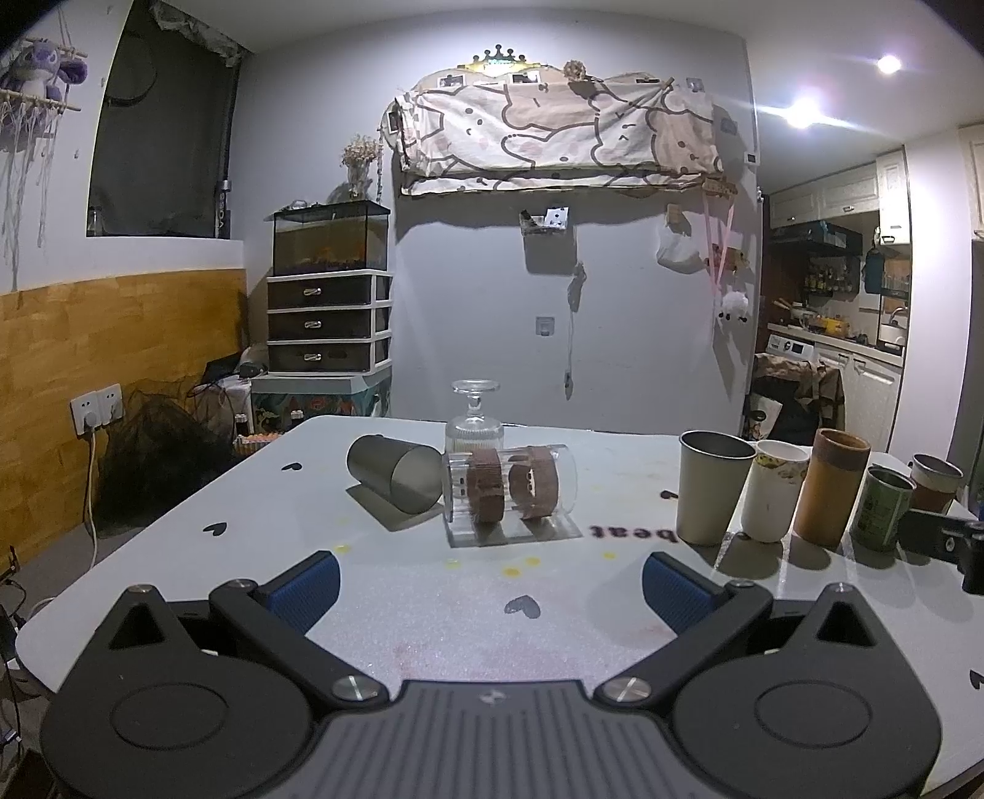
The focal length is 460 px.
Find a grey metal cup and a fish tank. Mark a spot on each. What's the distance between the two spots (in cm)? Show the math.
Grey metal cup: at (401, 472), depth ≈ 45.9 cm
Fish tank: at (336, 236), depth ≈ 111.0 cm
Offset across the image ≈ 68.8 cm
Depth offset = 111.0 - 45.9 = 65.1 cm
Distance = √(offset across the image² + depth offset²) = √(68.8² + 65.1²) = 94.7 cm
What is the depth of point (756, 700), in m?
0.052
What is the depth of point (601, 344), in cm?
129.9
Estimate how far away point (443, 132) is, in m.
1.102
